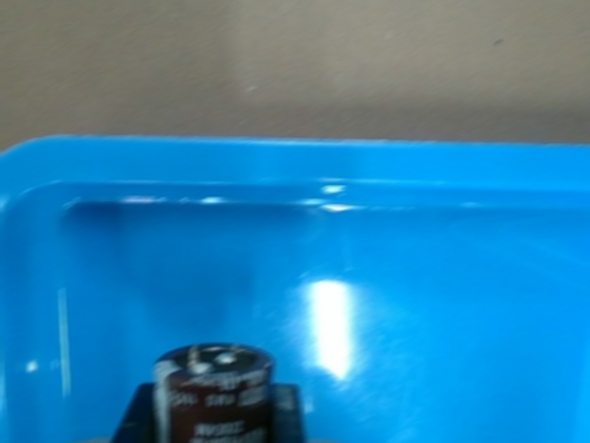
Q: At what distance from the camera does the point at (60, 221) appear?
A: Approximately 7.6 inches
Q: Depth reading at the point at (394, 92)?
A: Approximately 8.1 inches
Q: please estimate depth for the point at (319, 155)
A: Approximately 6.7 inches
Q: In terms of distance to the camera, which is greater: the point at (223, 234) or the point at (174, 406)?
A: The point at (223, 234)
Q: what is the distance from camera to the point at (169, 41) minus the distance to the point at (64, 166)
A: Approximately 1.2 inches
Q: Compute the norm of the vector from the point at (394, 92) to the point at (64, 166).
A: Approximately 4.6 inches
